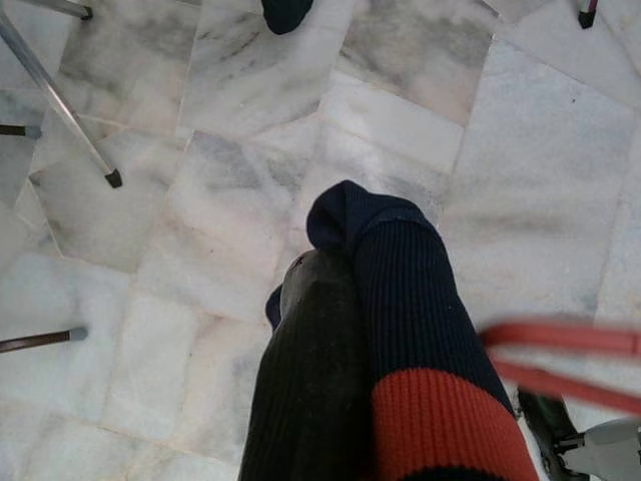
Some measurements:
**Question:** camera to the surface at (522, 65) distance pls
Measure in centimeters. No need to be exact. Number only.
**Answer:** 85

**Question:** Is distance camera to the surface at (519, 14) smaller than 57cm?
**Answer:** Nope.

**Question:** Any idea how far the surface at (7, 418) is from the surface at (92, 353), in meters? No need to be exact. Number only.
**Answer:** 0.18

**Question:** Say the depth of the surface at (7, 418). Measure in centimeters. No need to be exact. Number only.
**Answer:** 73

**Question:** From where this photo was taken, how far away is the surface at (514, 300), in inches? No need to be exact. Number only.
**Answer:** 30

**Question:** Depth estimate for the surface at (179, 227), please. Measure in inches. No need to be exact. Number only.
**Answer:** 31

